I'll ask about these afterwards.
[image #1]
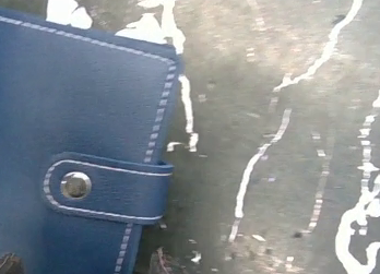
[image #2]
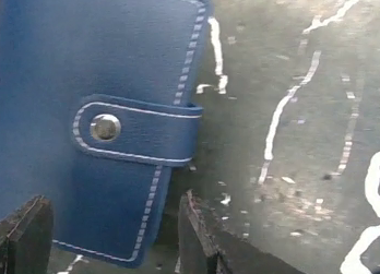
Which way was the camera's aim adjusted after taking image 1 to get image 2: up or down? Down.
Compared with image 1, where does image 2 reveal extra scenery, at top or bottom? Bottom.
